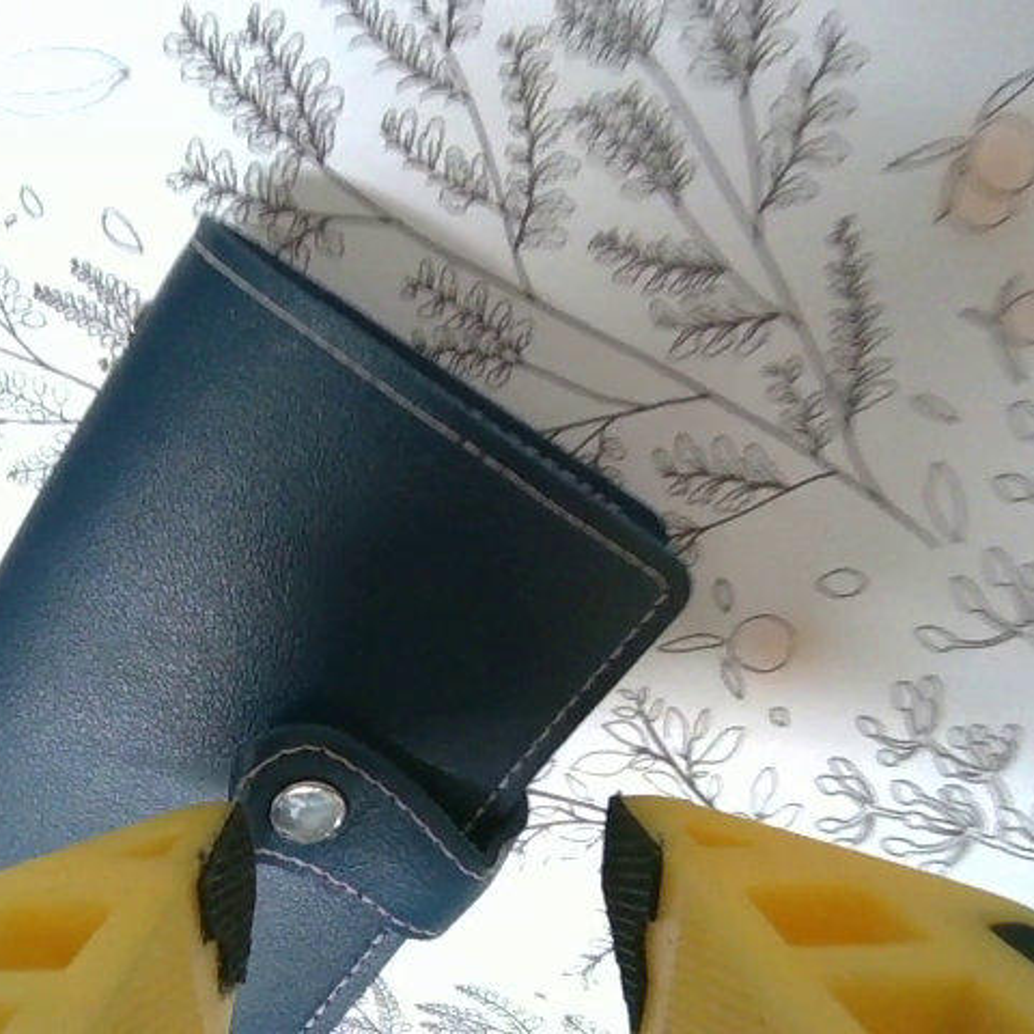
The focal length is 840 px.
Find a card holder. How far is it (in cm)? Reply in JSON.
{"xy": [306, 587], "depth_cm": 10.4}
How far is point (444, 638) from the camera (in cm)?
10.5
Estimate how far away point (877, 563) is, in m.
0.117
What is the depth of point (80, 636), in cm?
10.8
